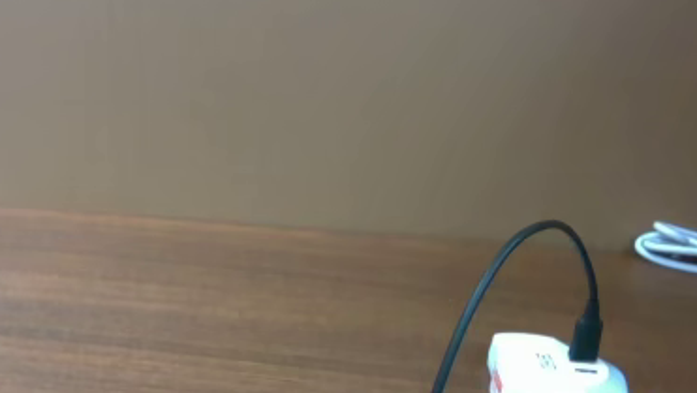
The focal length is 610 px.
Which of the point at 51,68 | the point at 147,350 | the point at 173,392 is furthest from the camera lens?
the point at 51,68

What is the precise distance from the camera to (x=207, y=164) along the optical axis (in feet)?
1.977

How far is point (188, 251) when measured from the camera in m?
0.558

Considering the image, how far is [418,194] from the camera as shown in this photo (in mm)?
619

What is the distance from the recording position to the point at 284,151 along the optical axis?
599 mm

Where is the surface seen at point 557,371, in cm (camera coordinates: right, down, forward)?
(11.5, 9.7, 34.2)

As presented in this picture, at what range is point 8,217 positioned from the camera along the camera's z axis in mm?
588

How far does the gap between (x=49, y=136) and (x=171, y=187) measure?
0.130 m

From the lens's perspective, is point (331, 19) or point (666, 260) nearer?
point (331, 19)

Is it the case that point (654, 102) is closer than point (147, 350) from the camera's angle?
No

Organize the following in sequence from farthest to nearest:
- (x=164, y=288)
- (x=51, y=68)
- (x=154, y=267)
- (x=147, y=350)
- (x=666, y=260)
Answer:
(x=666, y=260)
(x=51, y=68)
(x=154, y=267)
(x=164, y=288)
(x=147, y=350)

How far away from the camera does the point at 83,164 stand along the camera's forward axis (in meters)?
0.600

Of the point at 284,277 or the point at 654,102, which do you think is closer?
the point at 284,277

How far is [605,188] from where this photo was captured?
0.621 m

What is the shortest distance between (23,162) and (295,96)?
288 millimetres

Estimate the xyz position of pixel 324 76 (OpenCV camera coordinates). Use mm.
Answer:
(-24, -110, 572)

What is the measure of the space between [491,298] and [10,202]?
49.3 cm

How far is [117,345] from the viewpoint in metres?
0.415

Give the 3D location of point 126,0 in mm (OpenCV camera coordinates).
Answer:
(-200, -175, 544)

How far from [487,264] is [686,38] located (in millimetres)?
259

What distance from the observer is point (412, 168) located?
609 millimetres

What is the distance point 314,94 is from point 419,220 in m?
0.166

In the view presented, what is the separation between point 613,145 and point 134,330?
1.524ft
